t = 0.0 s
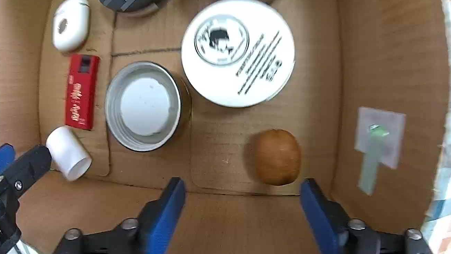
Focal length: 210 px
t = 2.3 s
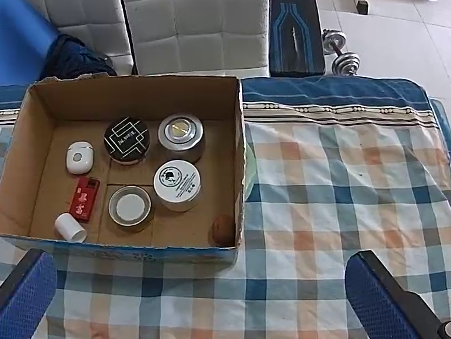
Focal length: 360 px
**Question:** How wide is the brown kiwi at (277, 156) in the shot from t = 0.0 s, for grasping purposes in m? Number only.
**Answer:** 0.03

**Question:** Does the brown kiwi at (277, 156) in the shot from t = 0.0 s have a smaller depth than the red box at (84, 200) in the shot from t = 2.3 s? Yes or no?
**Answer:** Yes

